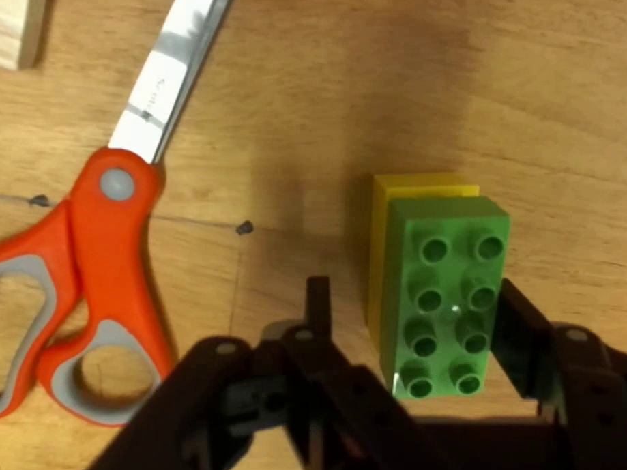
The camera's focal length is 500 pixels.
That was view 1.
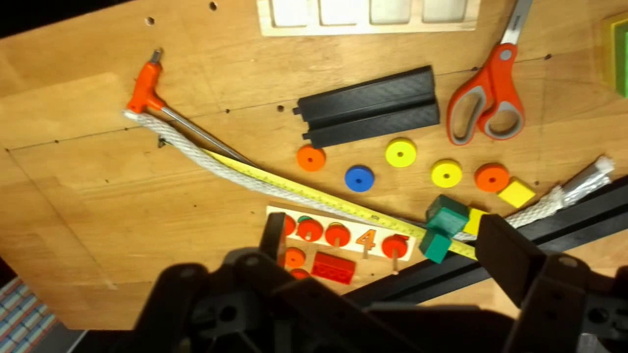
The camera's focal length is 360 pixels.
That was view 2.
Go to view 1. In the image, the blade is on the left.
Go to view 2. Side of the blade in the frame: right.
